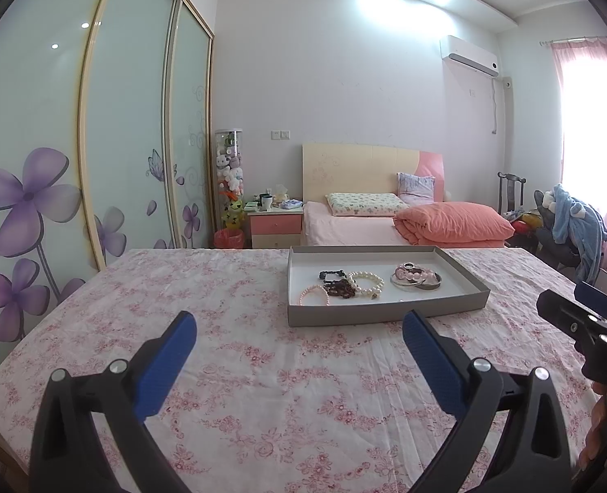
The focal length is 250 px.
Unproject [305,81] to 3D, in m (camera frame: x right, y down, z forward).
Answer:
(0.024, -1.550, 1.988)

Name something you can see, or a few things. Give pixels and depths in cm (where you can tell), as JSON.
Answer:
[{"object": "dark garnet-coloured chip bracelet", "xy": [340, 288]}, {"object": "glossy white pearl bracelet", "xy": [366, 284]}, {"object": "shallow grey cardboard tray", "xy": [382, 314], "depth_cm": 31.5}, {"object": "pale pink beaded bracelet", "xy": [313, 295]}]

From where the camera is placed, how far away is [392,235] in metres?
1.564

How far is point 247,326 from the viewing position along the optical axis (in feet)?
1.049

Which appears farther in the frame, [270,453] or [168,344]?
[270,453]

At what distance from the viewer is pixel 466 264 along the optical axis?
1.604ft

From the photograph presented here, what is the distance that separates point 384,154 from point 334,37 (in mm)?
1320

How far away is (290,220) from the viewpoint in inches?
82.12

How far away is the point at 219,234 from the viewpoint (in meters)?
2.091

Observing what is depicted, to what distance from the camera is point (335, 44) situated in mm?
1848

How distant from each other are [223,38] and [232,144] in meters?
1.212

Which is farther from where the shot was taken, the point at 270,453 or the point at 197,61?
the point at 197,61

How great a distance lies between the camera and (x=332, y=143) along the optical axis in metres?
2.201

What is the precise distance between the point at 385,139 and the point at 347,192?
2.220ft

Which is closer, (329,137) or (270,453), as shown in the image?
(270,453)

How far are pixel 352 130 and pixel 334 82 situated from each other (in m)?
0.509

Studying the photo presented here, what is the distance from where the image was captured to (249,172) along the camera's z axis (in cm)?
227.0

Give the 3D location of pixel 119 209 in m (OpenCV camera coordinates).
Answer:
(-0.867, -0.171, 0.939)
